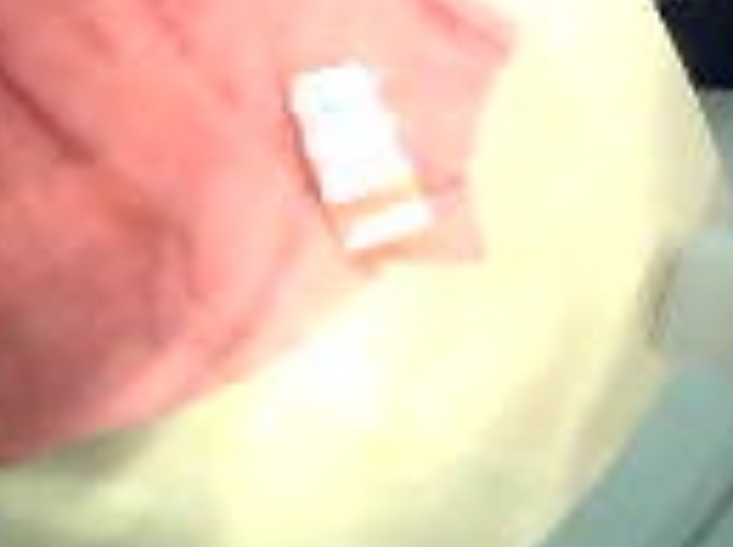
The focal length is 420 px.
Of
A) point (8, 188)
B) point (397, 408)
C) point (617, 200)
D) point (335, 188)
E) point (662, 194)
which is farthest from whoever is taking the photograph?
point (662, 194)

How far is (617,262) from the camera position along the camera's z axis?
364 millimetres

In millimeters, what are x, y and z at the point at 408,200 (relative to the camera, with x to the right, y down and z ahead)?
(18, -31, 188)

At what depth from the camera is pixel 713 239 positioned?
412 millimetres

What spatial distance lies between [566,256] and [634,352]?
0.218 metres

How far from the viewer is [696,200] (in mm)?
417

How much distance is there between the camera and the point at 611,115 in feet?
0.956

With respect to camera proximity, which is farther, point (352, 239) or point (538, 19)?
point (538, 19)

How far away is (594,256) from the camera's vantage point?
34.2 cm

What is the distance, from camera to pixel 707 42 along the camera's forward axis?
32.12 inches

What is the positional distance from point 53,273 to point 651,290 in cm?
48.7

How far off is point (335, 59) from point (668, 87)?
13.30 inches

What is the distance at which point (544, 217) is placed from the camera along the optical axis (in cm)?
29.3

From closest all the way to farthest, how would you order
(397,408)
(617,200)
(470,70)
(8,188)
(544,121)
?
(8,188) < (470,70) < (544,121) < (397,408) < (617,200)

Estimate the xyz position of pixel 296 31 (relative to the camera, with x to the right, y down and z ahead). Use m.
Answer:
(-0.031, -0.098, 0.157)

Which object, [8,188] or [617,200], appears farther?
[617,200]

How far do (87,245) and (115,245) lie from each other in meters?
0.010

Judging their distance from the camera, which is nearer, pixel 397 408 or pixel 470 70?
pixel 470 70

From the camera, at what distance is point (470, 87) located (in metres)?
0.210

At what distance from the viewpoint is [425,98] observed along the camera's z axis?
7.89 inches

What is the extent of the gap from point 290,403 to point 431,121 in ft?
0.587

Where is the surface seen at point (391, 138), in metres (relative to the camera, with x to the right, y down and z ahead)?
(0.011, -0.058, 0.184)

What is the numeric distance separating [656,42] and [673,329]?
1.004ft
